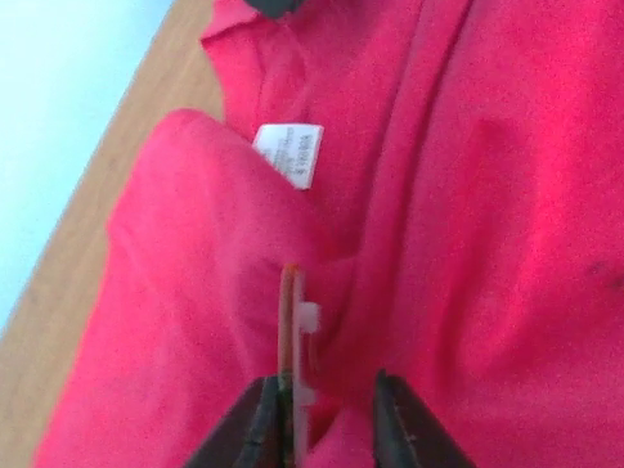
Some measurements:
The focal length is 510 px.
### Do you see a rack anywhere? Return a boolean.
False

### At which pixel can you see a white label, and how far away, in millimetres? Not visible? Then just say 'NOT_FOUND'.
(288, 154), 186 mm

